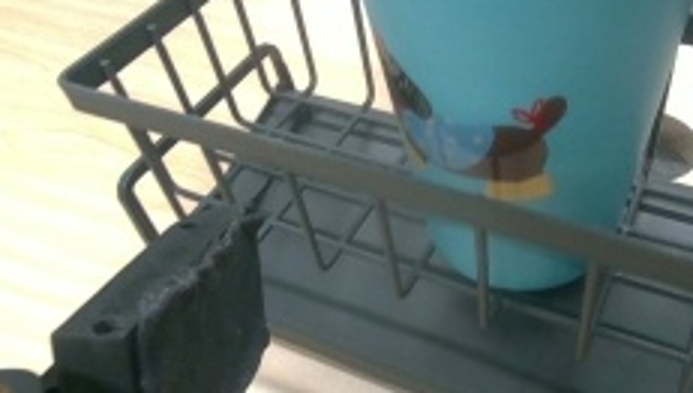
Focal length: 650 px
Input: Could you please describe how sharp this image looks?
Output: Somewhat blurry and soft.
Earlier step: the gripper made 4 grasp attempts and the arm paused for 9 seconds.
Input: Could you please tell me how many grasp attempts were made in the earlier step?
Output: The gripper made 4 grasp attempts in the earlier step.
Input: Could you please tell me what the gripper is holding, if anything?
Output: The gripper does not appear to be holding anything.
Input: Which sits in front relative to the camera, the spot at pixel column 433, row 154 or the spot at pixel column 73, row 79?
Output: spot at pixel column 433, row 154
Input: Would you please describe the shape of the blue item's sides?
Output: Its sides are rounded and taper inward towards the bottom.
Input: Is it the spot at pixel column 538, row 193 or the cup at column 535, row 46 that's closer to the camera?
Output: cup at column 535, row 46
Input: Find the distance between the spot at pixel column 616, row 178 and the cup at column 535, row 46. Report lengths in mm. A rough figure will do. Number only.
Output: 52
Input: Taking depth into account, what's the distance between the spot at pixel column 685, row 118 and the spot at pixel column 433, row 154? Report lengths in mm. A rough figure will do. Number only.
Output: 196
